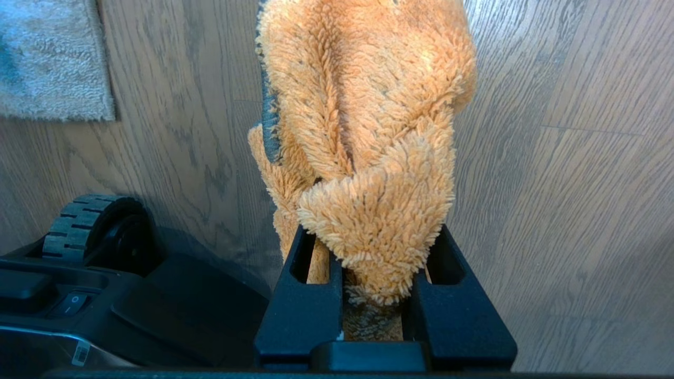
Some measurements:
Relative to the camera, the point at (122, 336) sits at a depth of 29.5 cm.
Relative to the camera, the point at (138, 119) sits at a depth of 41.1 cm.
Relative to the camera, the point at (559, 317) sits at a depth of 48.0 cm.
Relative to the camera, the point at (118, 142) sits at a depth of 42.6 cm.
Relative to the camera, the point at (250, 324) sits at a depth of 45.6 cm.
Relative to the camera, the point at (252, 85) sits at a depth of 38.5 cm.
